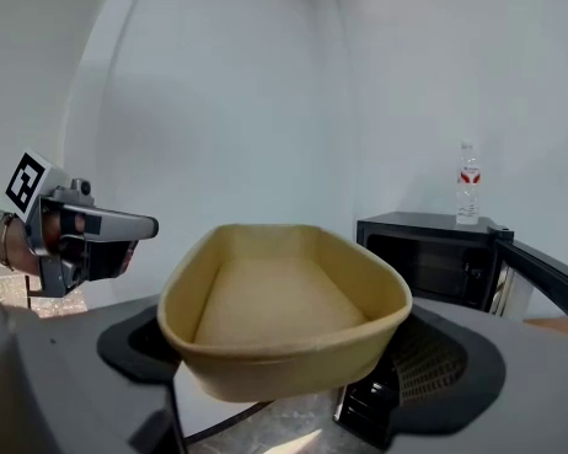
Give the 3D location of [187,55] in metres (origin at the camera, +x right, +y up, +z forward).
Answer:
(-0.326, 0.550, 0.427)

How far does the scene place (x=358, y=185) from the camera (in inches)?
32.85

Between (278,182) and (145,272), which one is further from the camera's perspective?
(278,182)

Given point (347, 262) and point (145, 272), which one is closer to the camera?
point (347, 262)

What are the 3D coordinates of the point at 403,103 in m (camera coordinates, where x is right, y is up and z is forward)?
(0.511, 0.519, 0.604)

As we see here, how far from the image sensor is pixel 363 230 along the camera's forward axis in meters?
0.507

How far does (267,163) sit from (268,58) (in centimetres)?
47.2

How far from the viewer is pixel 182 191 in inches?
20.00

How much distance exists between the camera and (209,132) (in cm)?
53.0

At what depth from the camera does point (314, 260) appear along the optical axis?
19.0 centimetres

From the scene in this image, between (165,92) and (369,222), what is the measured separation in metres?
0.714

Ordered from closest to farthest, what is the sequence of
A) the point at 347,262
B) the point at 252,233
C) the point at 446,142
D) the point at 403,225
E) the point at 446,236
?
1. the point at 347,262
2. the point at 252,233
3. the point at 446,236
4. the point at 403,225
5. the point at 446,142

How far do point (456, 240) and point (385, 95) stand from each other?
0.709m

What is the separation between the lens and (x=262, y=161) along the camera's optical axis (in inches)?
26.19

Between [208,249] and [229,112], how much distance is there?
59.9 centimetres

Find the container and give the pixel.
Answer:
(283, 300)

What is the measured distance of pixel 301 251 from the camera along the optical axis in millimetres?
197

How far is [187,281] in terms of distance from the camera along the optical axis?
0.103 meters
